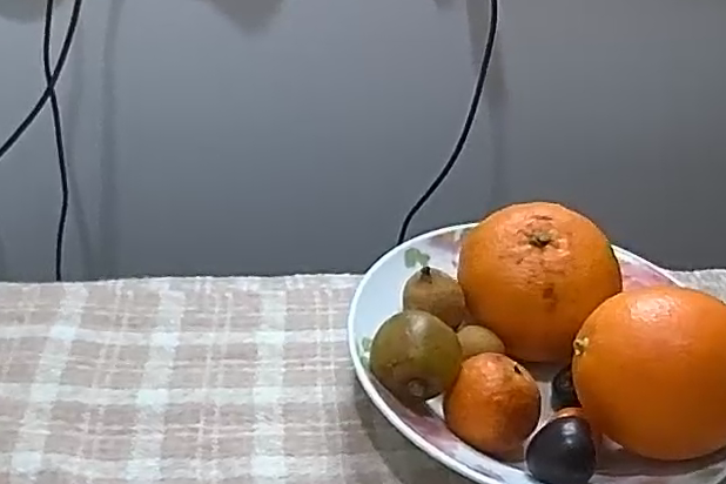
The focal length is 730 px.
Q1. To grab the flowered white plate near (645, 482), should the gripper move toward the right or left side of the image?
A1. Right.

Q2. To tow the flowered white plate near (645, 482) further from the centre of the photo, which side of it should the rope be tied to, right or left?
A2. Right.

